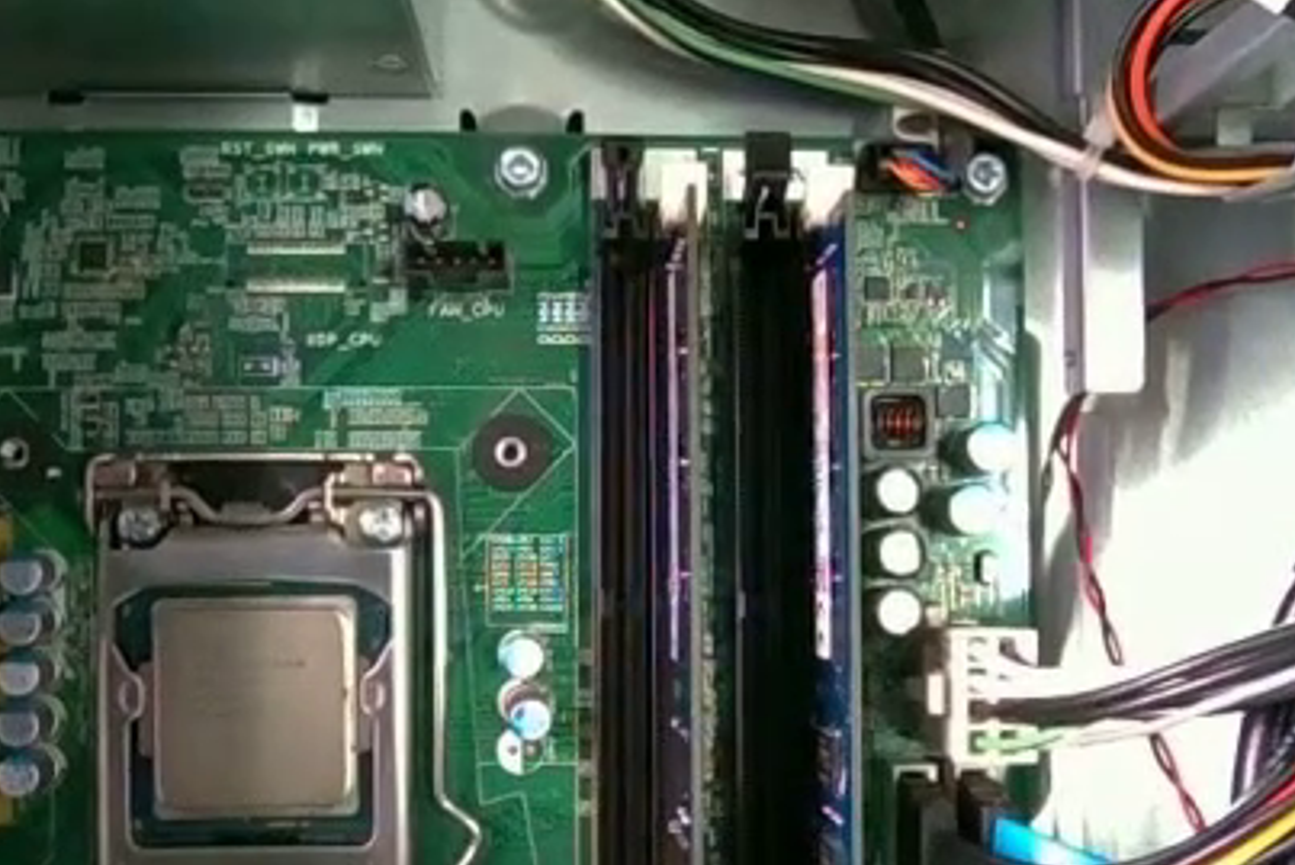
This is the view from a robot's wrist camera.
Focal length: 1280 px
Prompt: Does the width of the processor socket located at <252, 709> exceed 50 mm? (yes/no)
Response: no

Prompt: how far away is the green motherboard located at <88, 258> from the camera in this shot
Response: Depth: 19.3 cm.

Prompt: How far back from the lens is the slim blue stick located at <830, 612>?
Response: 17.7 cm.

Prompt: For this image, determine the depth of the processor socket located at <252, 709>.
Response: I'd estimate 18.7 cm.

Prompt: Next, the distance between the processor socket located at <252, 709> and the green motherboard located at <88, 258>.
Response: Best guess: 7.3 cm.

